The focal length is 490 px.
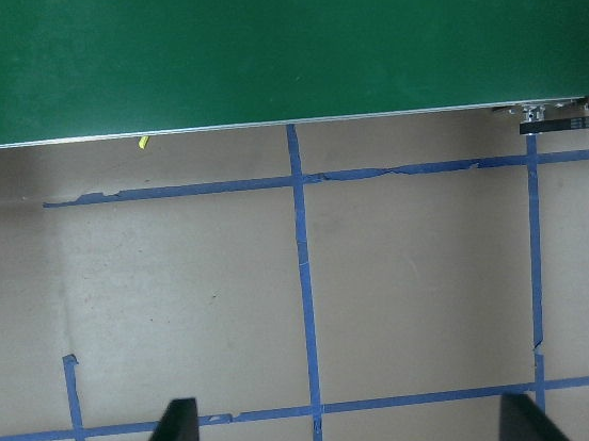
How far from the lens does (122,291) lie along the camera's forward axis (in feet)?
1.654

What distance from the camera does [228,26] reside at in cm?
40.8

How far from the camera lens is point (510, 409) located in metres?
0.135

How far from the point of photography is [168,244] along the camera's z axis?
500 millimetres

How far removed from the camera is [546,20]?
0.413 meters

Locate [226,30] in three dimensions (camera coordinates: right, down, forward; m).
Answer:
(-0.055, -0.156, 0.408)

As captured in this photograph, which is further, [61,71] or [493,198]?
[493,198]

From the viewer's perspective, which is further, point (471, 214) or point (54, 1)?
point (471, 214)

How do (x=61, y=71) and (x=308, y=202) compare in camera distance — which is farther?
(x=308, y=202)

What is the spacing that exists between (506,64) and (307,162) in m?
0.199

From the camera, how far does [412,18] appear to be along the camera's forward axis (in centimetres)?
41.0

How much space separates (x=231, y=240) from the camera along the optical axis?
0.501 meters

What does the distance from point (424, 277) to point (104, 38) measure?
369 millimetres

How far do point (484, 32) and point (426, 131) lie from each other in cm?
11.0

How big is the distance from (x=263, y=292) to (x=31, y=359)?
246 mm

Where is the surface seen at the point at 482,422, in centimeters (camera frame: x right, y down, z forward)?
(20.3, 21.8, 52.1)

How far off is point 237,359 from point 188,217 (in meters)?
0.155

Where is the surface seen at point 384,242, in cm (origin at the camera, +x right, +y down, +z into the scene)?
(9.2, 2.2, 50.3)

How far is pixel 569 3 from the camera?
0.412 metres

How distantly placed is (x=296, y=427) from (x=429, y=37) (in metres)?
0.404

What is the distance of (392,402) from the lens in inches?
20.39
